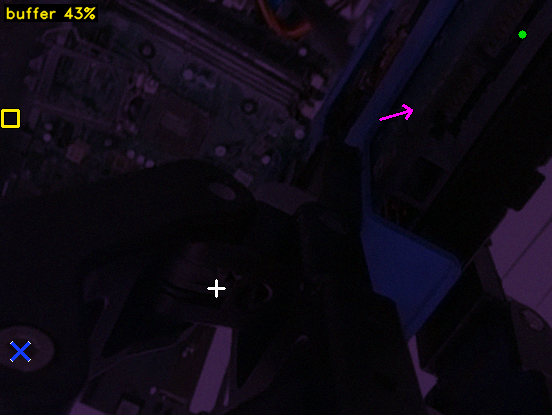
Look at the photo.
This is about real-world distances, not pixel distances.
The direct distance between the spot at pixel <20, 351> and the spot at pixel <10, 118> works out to 42.9 centimeters.
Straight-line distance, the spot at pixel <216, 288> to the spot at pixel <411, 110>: 5.6 centimeters.
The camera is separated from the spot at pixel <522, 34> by 11.2 centimeters.
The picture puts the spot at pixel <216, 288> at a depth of 11.1 centimeters.
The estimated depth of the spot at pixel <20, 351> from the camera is 6.9 centimeters.
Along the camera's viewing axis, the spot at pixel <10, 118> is 46.5 centimeters out.
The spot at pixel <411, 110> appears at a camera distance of 13.5 centimeters.
